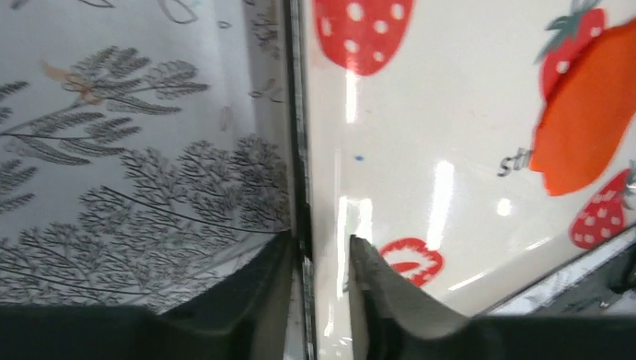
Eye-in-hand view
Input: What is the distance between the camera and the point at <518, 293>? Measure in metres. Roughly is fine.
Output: 0.28 metres.
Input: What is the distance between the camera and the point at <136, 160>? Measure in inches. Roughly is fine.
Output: The depth is 4 inches.
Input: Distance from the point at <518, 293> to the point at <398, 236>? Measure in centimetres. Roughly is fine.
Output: Around 15 centimetres.
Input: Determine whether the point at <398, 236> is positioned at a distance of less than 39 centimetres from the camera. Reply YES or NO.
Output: YES.
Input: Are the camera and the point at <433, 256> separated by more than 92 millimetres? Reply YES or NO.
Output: YES.
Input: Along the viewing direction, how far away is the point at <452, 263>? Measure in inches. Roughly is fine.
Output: 9 inches or so.
